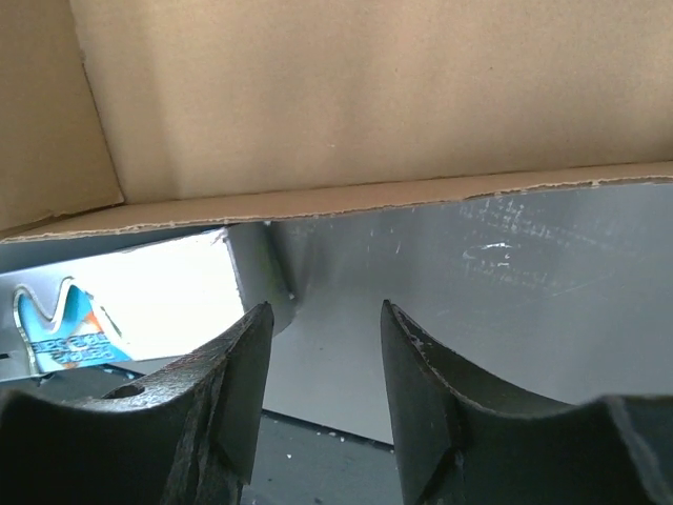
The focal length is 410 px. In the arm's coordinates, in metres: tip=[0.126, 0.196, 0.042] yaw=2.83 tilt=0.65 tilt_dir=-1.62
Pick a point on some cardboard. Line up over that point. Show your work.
Cardboard: at (239, 109)
Going straight down, the gripper lands at: (341, 284)
Offset right in the picture ~ -0.041 m
Offset up in the picture ~ 0.072 m
Picture right, in the arm's axes = (cos(yaw), sin(yaw)) = (cos(2.83), sin(2.83)) = (-0.952, 0.307)
Picture up, in the arm's axes = (-sin(yaw), cos(yaw)) = (-0.307, -0.952)
Move = offset right * picture right + offset up * picture up = -0.041 * (-0.952, 0.307) + 0.072 * (-0.307, -0.952) = (0.017, -0.081) m
Target = tip + move = (0.126, 0.196) + (0.017, -0.081) = (0.143, 0.115) m
Length of the move = sqrt(0.017**2 + (-0.081)**2) = 0.083 m
Lined up already (within 0.02 m)? 0.083 >= 0.02, so no
